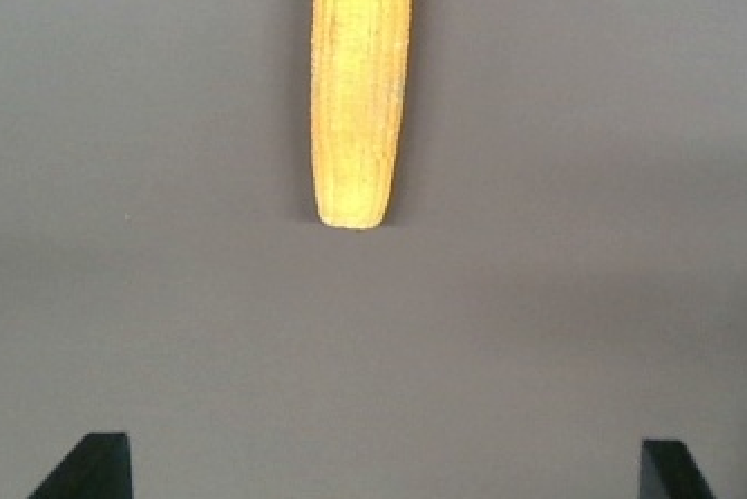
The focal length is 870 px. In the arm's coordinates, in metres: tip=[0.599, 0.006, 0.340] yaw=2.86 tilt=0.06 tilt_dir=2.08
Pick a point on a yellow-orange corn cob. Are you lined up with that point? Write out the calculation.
Yellow-orange corn cob: at (358, 83)
Where the gripper would land: (402, 157)
Error right in the picture ≈ -0.022 m
Error up in the picture ≈ 0.047 m
Picture right, in the arm's axes = (cos(yaw), sin(yaw)) = (cos(2.86), sin(2.86)) = (-0.961, 0.278)
Picture up, in the arm's axes = (-sin(yaw), cos(yaw)) = (-0.278, -0.961)
Move = error right · picture right + error up · picture up = -0.022 · (-0.961, 0.278) + 0.047 · (-0.278, -0.961) = (0.008, -0.051) m
Goal = tip + move = (0.599, 0.006) + (0.008, -0.051) = (0.607, -0.045) m
Distance to move = √(0.008² + (-0.051)²) = 0.052 m
Lined up (within 0.02 m)? 0.052 ≥ 0.02, so no
